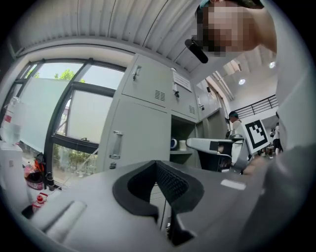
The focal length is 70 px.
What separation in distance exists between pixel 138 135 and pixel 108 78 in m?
1.43

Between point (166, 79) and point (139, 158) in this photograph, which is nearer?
point (139, 158)

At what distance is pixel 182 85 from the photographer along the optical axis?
568 millimetres

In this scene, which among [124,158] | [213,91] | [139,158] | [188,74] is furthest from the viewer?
[213,91]

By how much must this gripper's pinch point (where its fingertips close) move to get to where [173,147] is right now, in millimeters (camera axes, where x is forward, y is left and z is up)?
(347, -93, -90)

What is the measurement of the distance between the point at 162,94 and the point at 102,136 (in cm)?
39.3

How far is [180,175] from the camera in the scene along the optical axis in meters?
0.07

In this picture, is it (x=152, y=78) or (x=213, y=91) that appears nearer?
(x=152, y=78)

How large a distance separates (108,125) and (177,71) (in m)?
1.67

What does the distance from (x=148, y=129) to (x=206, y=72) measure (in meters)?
1.85

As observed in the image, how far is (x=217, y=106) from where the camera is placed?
3.220 feet

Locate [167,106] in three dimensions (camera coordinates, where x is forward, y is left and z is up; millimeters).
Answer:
(437, -65, 111)

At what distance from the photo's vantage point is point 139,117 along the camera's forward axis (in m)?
0.34

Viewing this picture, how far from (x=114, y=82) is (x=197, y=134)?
59.09 inches

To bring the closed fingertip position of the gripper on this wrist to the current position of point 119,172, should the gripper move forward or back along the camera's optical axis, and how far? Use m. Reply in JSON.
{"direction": "back", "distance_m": 0.040}

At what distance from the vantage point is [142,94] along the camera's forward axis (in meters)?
0.38

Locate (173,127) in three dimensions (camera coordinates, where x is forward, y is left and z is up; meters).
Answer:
(0.640, -0.142, -0.020)

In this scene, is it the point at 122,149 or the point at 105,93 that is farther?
the point at 105,93

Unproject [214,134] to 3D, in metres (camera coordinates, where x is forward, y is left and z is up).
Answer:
(0.349, -0.311, -0.050)

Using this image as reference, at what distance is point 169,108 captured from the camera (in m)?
0.44

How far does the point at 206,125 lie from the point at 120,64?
5.782 feet

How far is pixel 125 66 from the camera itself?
4.024ft

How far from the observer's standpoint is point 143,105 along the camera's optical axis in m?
0.36

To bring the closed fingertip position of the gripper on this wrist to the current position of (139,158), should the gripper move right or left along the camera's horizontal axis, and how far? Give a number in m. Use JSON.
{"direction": "left", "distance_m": 0.082}

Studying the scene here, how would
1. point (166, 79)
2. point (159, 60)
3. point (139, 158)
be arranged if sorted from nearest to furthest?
point (139, 158), point (166, 79), point (159, 60)

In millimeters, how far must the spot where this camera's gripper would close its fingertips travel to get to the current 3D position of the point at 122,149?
220

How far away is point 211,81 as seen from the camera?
3598 mm
